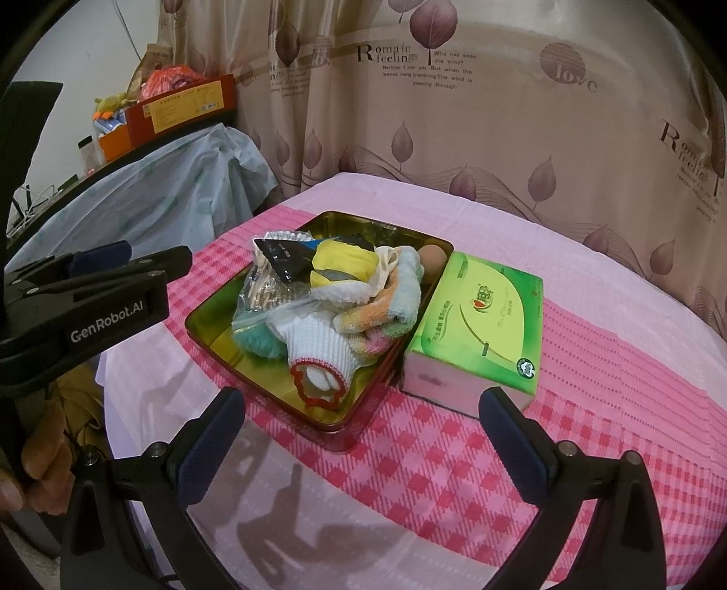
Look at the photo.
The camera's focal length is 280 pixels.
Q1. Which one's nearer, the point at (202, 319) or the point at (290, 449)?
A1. point at (290, 449)

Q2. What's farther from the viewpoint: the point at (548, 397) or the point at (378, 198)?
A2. point at (378, 198)

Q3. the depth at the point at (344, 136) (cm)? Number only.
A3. 57.2

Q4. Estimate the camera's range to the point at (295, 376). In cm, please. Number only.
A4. 21.1

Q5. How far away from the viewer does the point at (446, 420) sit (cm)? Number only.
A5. 20.9

